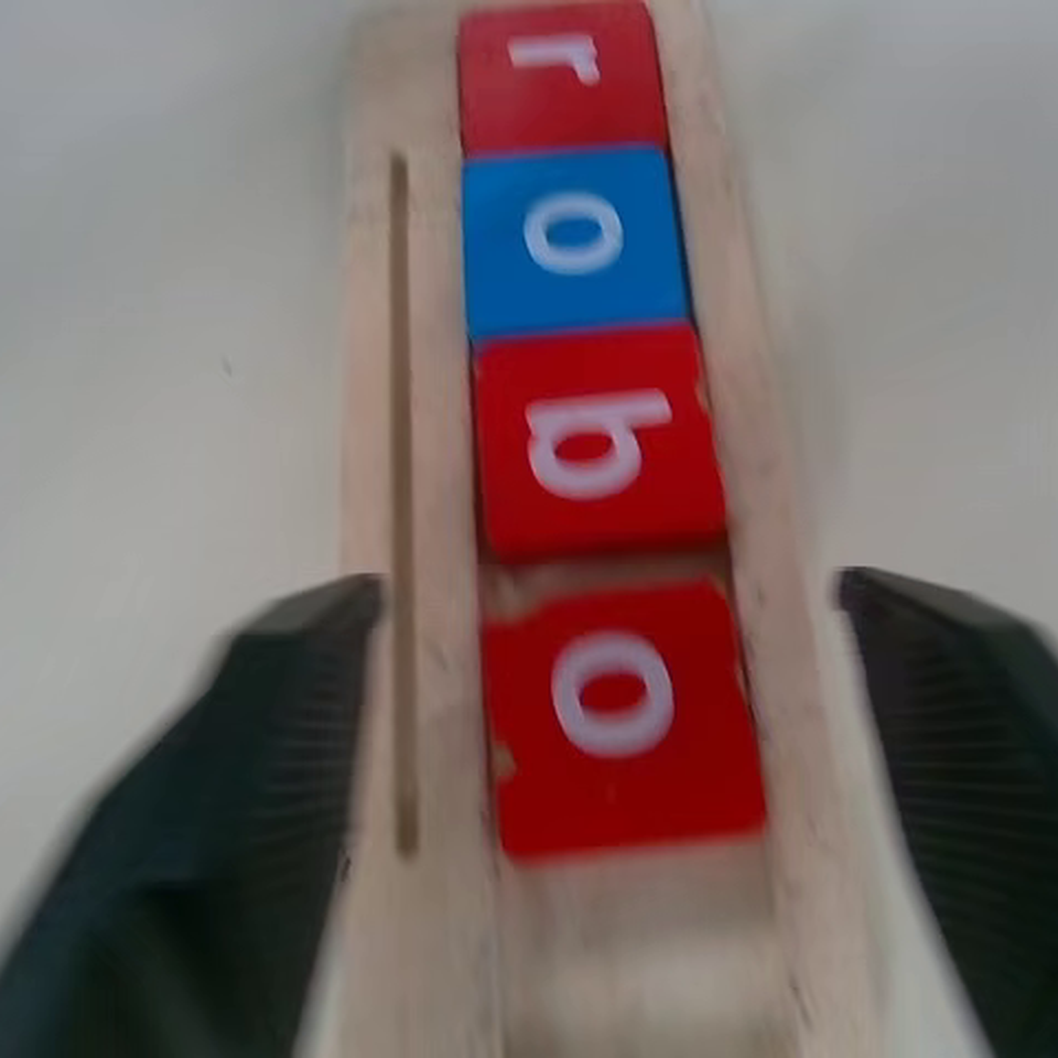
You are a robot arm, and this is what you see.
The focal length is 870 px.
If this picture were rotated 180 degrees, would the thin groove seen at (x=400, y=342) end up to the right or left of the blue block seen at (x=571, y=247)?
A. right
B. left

A

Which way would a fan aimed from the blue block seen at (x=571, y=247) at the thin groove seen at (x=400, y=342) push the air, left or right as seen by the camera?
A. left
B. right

A

